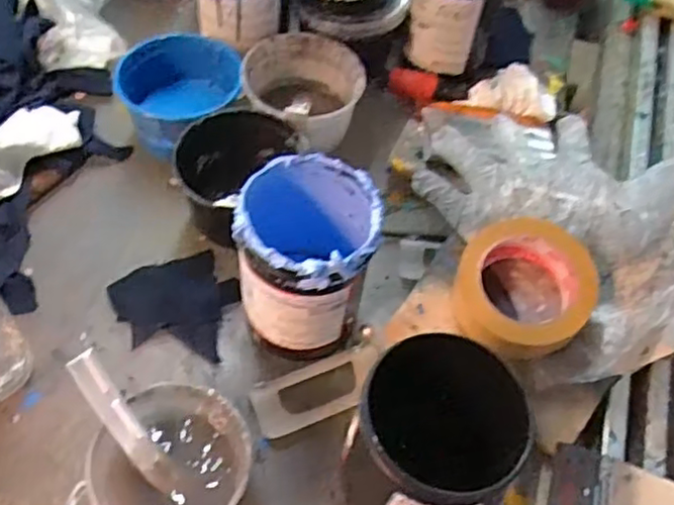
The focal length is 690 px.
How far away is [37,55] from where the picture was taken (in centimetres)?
72.7

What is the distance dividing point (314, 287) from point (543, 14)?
1.901 ft

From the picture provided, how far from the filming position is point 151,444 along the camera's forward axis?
51.8 cm

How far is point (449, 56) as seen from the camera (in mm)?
763

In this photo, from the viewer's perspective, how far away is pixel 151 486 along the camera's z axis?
511mm

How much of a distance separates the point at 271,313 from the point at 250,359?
87 millimetres

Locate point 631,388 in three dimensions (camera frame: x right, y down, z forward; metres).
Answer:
(0.245, 0.113, 0.586)

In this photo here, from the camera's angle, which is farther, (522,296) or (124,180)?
(124,180)

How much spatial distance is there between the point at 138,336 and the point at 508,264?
0.333 meters

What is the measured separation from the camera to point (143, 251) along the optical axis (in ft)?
2.160

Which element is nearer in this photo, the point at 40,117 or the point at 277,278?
the point at 277,278

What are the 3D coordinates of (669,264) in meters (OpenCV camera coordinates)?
(0.271, 0.010, 0.576)

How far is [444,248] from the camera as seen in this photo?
62.6cm

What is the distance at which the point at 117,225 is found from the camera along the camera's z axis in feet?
2.193

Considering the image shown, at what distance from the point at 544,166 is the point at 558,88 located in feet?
0.719

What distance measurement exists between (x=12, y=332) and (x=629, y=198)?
1.755 ft

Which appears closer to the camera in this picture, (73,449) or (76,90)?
(73,449)

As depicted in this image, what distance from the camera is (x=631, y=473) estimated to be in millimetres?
532

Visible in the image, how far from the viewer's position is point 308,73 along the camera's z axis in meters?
0.742

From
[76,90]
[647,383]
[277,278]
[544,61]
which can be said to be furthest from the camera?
[544,61]

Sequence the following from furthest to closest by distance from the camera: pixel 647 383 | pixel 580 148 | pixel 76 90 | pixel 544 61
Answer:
pixel 544 61 → pixel 76 90 → pixel 580 148 → pixel 647 383

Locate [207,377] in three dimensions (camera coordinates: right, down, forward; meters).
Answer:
(-0.113, 0.109, 0.597)

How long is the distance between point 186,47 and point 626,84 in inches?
20.20
